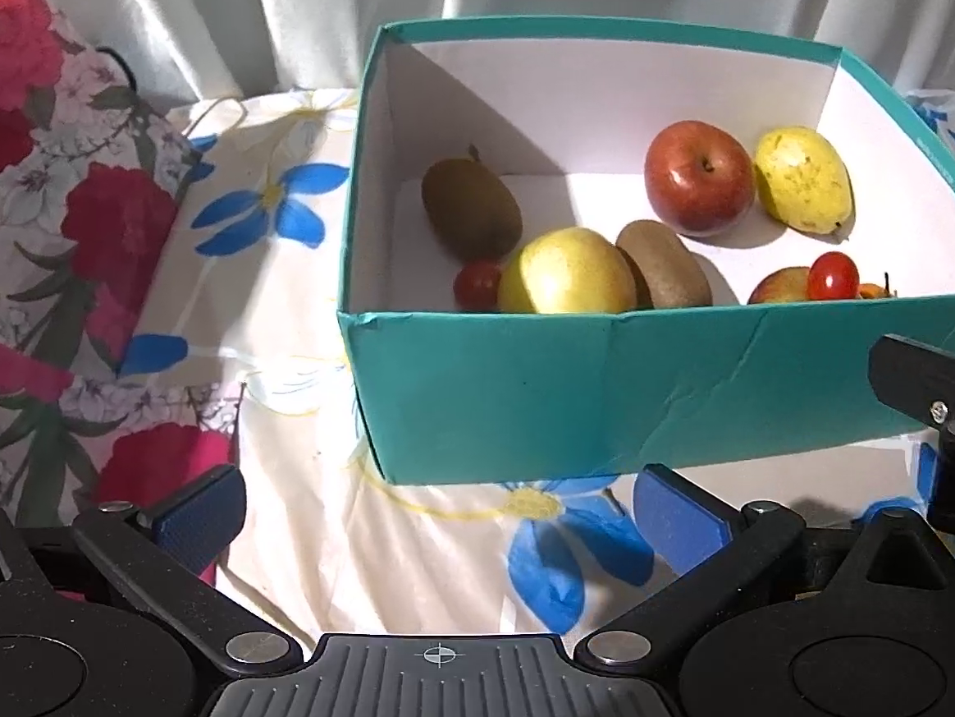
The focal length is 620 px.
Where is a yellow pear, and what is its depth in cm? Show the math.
Position in the image: (569, 269)
Edge pixels: (504, 270), (629, 270)
Size in pixels = 629 - 504 = 125 px
Actual size ≈ 5.5 cm
Distance from the camera = focal length · actual size / size in pixels = 620 · 5.5 / 125 = 27.3 cm
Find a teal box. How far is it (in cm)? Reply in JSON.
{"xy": [560, 102], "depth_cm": 33.6}
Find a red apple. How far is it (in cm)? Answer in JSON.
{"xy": [697, 169], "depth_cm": 30.3}
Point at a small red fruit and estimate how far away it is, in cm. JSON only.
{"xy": [834, 277], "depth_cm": 21.6}
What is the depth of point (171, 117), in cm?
46.1
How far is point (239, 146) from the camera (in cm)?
42.1
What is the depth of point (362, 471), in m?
0.255
